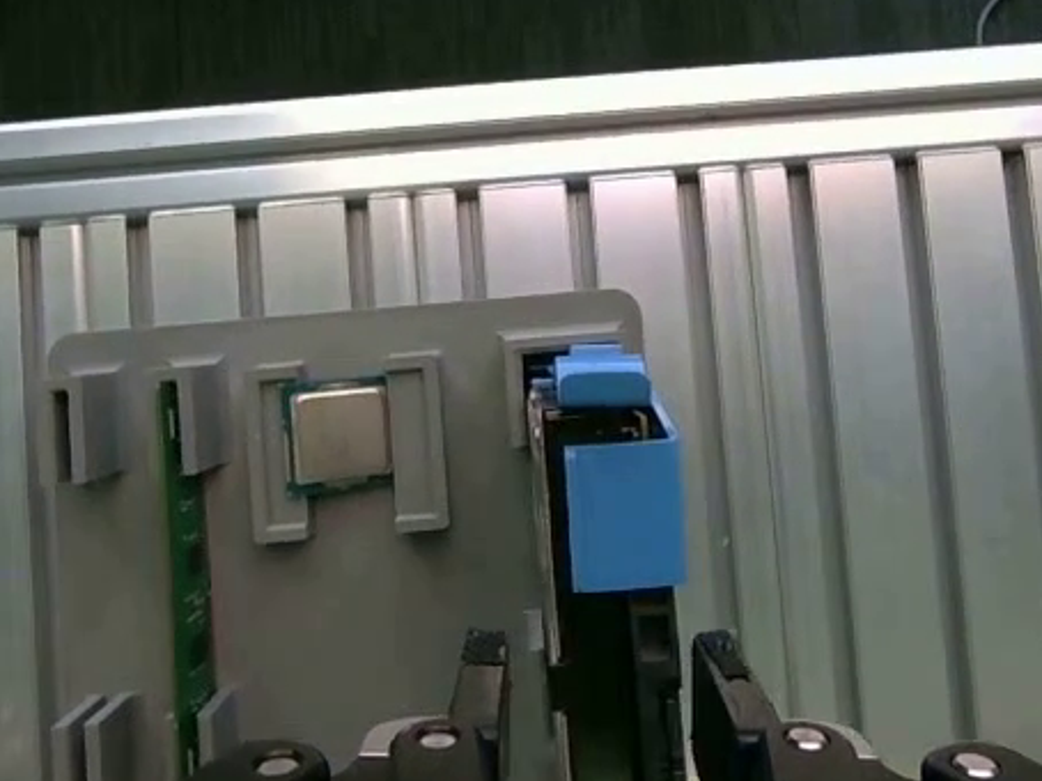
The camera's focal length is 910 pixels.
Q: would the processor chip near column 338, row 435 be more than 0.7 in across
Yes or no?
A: Yes.
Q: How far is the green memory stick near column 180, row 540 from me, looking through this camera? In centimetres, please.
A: 28.4 cm.
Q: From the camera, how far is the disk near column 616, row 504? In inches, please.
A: 6.3 in.
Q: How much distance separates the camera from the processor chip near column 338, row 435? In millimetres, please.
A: 298 mm.
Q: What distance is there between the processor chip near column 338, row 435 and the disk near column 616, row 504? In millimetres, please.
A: 161 mm.
